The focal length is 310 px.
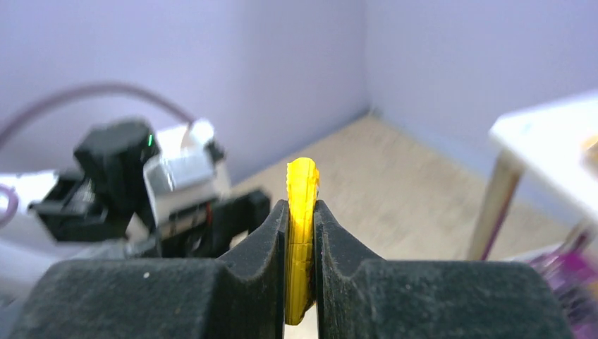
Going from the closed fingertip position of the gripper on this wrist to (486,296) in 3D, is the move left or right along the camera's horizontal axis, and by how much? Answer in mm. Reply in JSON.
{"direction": "right", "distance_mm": 21}

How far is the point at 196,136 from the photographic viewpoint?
0.254 meters

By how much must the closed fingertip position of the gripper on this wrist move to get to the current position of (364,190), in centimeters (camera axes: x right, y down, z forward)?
(14.0, 2.1, 56.6)

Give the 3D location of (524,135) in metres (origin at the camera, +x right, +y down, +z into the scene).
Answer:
(0.184, -0.032, 0.255)

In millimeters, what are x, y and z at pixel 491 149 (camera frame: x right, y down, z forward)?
(408, -55, 663)

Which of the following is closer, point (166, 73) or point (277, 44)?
point (166, 73)

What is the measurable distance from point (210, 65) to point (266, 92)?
157mm

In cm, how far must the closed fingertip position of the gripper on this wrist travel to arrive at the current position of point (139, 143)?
19.5

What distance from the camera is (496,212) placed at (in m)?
0.329

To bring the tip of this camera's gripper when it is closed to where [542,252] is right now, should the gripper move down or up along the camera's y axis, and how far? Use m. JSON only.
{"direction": "down", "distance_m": 0.103}

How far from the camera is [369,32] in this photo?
2.732 feet

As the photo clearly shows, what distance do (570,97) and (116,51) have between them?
0.795 metres

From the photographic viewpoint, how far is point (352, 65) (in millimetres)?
872

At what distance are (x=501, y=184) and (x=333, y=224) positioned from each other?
273mm

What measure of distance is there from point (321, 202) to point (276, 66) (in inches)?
26.71

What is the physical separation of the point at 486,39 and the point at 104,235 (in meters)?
0.678

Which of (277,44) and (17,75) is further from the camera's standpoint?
(277,44)

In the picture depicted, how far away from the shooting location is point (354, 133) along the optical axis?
886 mm

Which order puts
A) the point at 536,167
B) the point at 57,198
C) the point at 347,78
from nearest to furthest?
the point at 536,167 → the point at 57,198 → the point at 347,78

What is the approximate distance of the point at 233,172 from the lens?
2.774 feet

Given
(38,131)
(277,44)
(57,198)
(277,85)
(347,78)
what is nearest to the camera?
(57,198)

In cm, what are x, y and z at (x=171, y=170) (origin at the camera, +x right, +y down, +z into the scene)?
(-10.0, -0.3, 22.8)

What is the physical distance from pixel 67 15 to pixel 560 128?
2.300 feet

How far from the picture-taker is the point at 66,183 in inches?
12.87

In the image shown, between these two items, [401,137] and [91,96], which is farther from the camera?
[401,137]

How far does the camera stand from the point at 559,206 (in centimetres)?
58.8

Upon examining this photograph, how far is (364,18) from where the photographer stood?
2.662ft
